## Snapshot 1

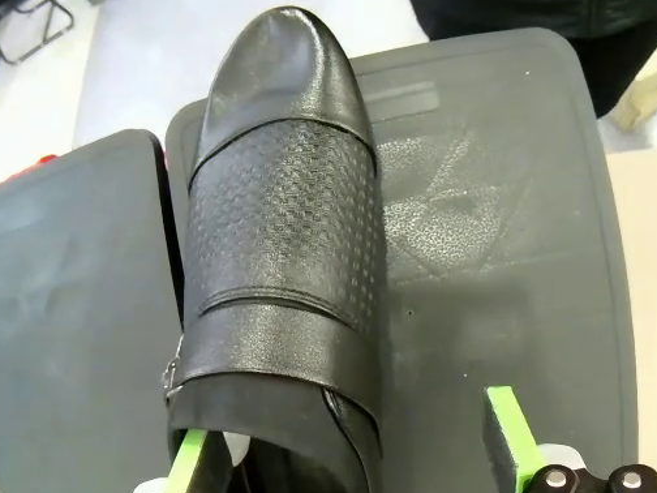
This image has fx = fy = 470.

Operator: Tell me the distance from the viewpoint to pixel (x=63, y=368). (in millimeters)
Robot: Roughly 249 millimeters
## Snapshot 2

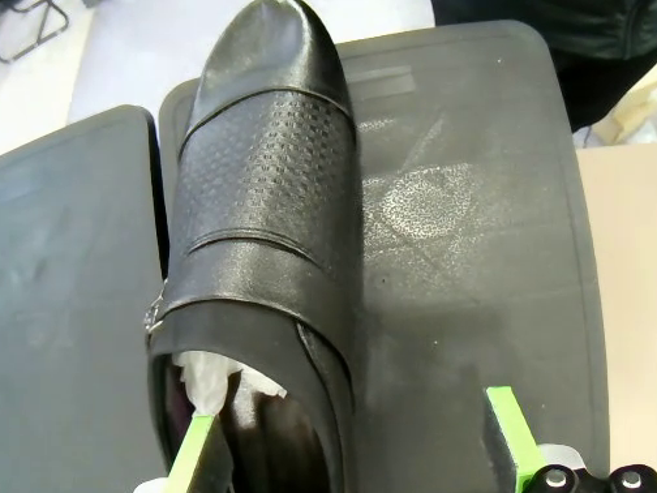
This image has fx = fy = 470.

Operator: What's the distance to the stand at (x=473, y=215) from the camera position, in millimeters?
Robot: Roughly 221 millimeters
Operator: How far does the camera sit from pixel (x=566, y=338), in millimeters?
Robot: Roughly 211 millimeters
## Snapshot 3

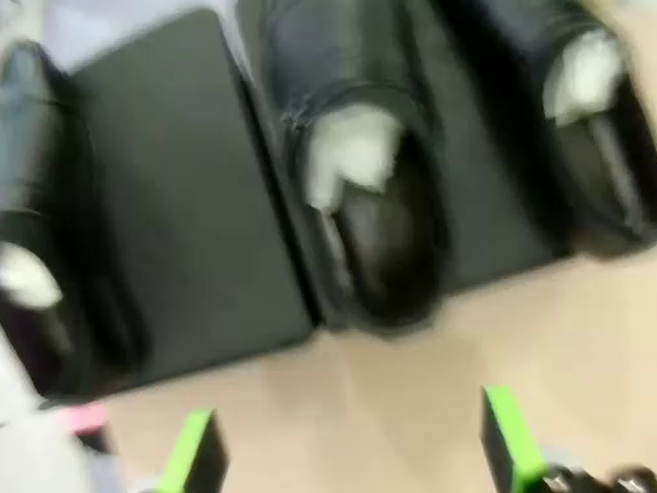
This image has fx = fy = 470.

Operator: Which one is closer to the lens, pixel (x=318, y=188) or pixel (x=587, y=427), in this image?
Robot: Pixel (x=318, y=188)
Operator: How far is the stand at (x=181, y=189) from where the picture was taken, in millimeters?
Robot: Roughly 308 millimeters
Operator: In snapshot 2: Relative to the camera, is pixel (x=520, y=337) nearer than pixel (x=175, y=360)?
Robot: No
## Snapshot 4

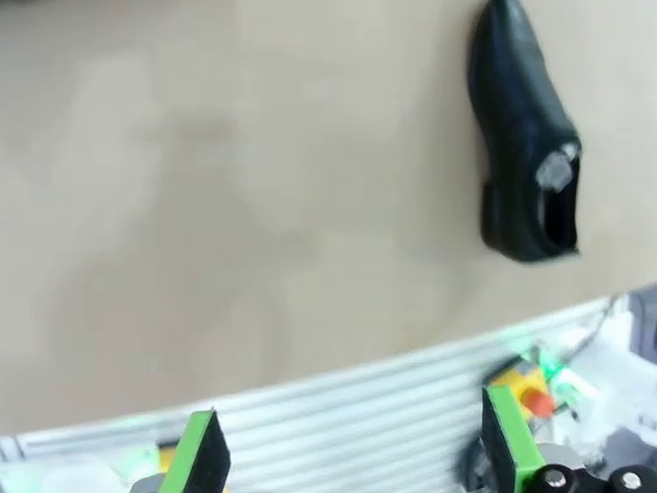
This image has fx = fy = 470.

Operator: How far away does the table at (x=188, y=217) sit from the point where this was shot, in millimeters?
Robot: Roughly 379 millimeters
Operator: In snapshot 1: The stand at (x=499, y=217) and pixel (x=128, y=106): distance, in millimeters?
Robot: Roughly 1745 millimeters
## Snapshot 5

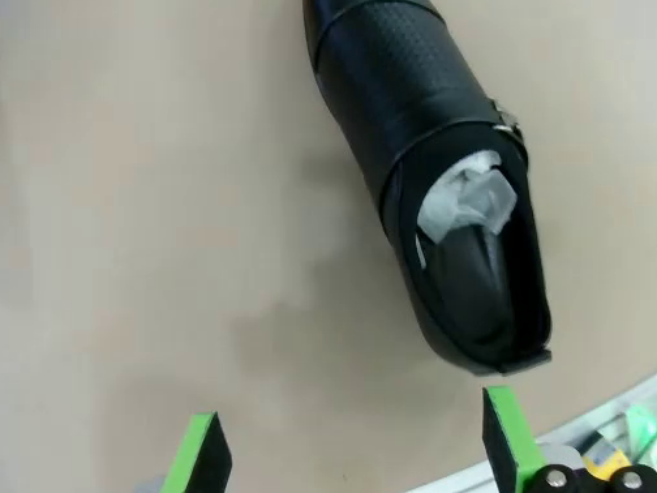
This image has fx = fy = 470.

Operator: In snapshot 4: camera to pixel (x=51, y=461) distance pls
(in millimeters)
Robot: Roughly 488 millimeters
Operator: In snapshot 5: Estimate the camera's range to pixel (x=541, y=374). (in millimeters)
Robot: Roughly 304 millimeters
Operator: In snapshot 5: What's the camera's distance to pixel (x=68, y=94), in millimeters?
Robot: Roughly 279 millimeters
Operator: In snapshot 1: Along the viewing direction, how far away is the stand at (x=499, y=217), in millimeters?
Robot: Roughly 206 millimeters
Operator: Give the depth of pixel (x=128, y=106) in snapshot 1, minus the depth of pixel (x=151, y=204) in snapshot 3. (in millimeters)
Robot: 1333 millimeters
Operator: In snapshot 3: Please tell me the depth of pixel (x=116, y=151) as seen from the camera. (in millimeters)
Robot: Roughly 310 millimeters
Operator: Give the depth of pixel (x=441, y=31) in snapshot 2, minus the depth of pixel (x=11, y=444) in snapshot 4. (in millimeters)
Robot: -252 millimeters
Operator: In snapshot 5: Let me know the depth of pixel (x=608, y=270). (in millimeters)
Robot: Roughly 301 millimeters
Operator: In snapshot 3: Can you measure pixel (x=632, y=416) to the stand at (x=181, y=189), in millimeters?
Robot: Roughly 394 millimeters
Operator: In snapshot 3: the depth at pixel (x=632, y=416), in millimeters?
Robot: Roughly 319 millimeters
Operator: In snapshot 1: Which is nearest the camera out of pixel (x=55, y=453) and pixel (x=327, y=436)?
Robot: Pixel (x=327, y=436)
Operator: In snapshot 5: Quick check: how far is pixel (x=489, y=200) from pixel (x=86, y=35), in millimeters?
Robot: Roughly 279 millimeters
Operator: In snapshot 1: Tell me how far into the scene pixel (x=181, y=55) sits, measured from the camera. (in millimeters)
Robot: Roughly 1645 millimeters
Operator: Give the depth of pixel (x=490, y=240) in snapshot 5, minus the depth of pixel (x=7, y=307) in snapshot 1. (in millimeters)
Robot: -42 millimeters
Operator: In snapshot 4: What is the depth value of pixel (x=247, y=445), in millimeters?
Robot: Roughly 582 millimeters
